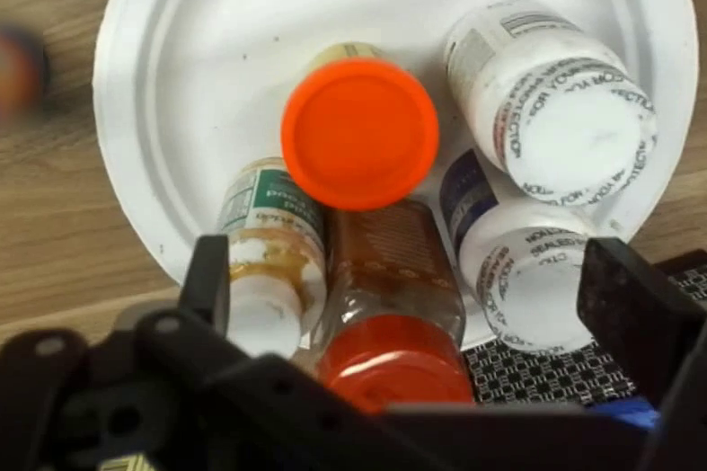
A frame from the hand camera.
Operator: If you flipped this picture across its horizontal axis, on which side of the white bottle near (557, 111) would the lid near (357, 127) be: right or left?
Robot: left
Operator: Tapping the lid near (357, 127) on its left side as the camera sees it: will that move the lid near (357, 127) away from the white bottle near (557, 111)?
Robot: no
